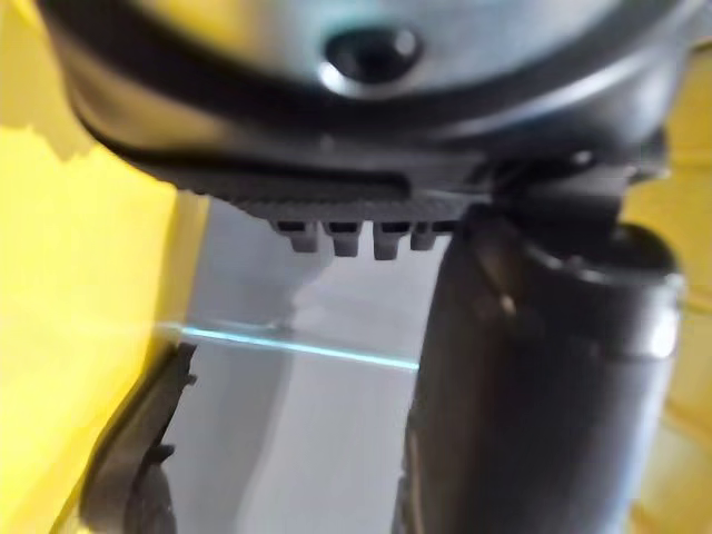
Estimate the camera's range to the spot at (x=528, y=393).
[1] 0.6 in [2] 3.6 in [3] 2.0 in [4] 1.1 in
[3] 2.0 in
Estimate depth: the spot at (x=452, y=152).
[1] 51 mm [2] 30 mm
[1] 51 mm
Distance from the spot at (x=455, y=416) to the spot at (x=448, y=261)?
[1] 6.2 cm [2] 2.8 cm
[2] 2.8 cm
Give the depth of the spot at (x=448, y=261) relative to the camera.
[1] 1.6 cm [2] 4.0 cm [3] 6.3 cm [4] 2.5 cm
[3] 6.3 cm
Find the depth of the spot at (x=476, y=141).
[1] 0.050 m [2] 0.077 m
[1] 0.050 m
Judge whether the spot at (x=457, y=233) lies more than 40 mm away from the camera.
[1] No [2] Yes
[2] Yes
